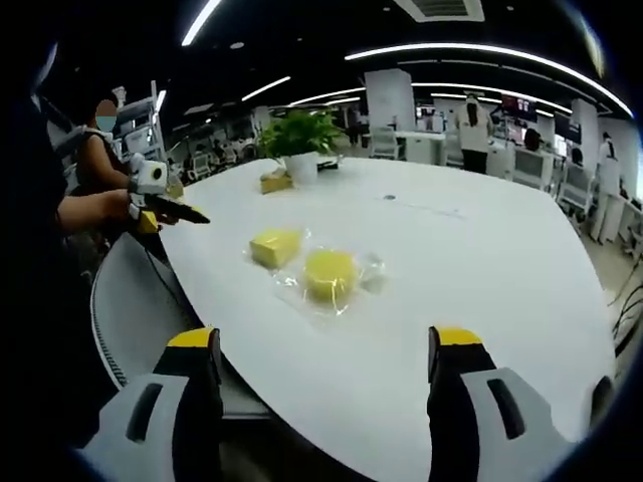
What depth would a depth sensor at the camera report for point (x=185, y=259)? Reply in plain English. The distance from the camera to point (x=185, y=259) is 18.7 inches.
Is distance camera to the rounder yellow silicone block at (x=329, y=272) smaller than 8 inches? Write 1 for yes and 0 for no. 0
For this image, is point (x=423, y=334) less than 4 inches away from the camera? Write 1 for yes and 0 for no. 0
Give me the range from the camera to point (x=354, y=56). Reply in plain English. Point (x=354, y=56) has a depth from the camera of 119.1 inches.
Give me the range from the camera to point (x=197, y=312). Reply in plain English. Point (x=197, y=312) lies at roughly 12.2 inches from the camera.
